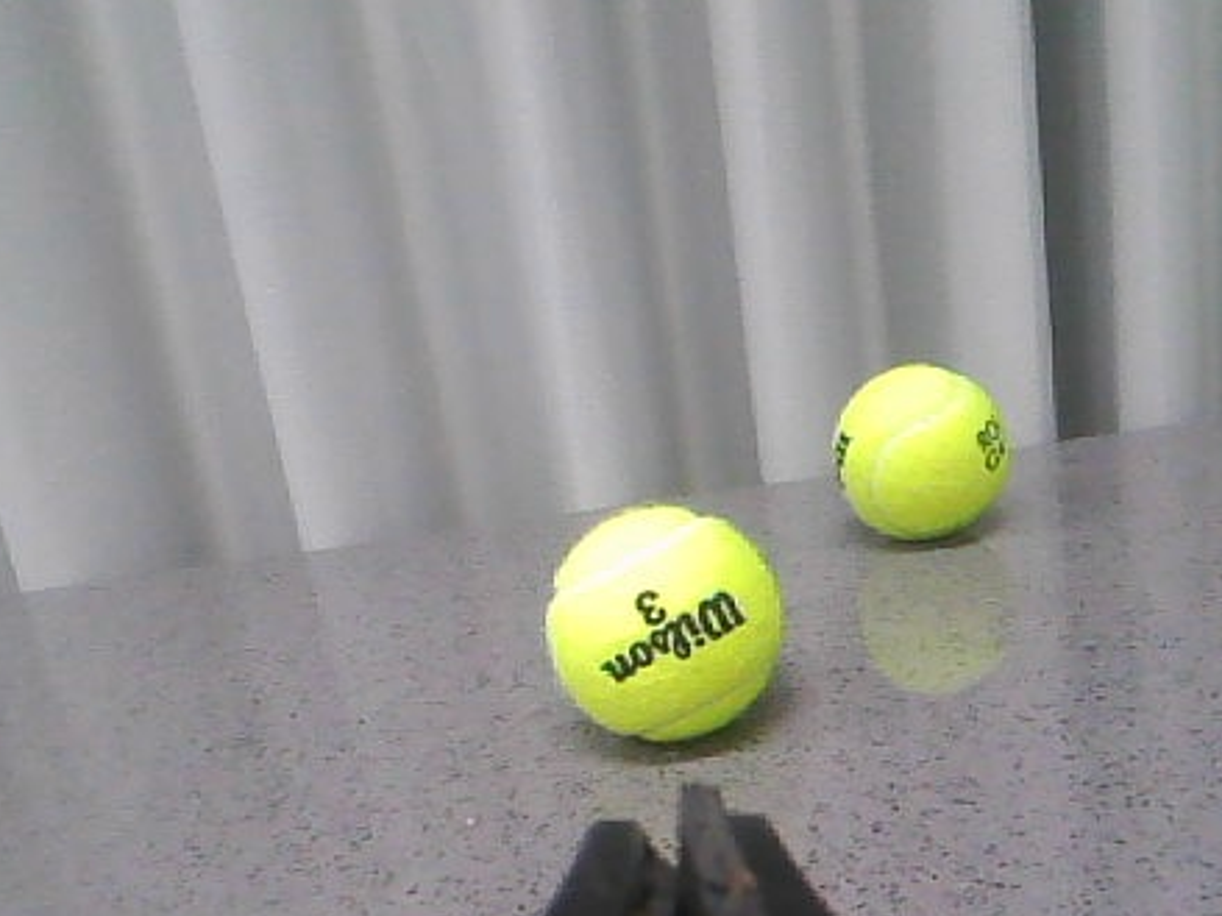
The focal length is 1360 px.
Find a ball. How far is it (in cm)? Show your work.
Position in the image: (663, 619)
Edges: (639, 735), (691, 509)
Size in pixels = sqrt((691 - 639)^2 + (735 - 509)^2) = 232 px
True size: about 6.5 cm
Distance = focal length * true size / size in pixels = 1360 * 6.5 / 232 = 38.1 cm
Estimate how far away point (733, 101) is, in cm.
62.0
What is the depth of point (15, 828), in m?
0.414
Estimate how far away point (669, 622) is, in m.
0.366
